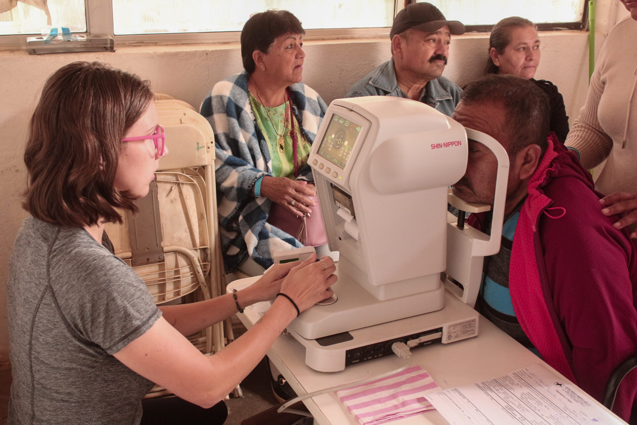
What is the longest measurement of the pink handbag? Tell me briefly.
Somewhere around 0.43 meters.
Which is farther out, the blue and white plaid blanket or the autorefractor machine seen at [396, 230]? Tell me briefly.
The blue and white plaid blanket is farther.
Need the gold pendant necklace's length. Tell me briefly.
It's 0.23 meters long.
